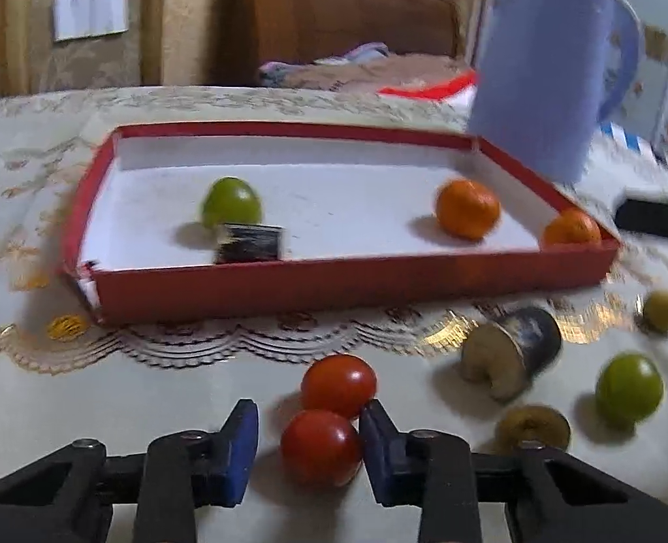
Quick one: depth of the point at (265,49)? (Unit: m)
1.175 m

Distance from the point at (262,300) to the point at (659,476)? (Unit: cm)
19.9 cm

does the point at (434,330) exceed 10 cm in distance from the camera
yes

